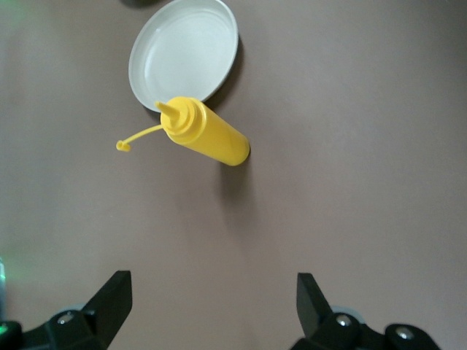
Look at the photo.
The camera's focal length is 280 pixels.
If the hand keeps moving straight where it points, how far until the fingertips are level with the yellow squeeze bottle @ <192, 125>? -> 109 mm
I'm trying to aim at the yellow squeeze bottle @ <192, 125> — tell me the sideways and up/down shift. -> left 28 mm, then up 94 mm
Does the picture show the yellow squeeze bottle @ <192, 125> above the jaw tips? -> yes
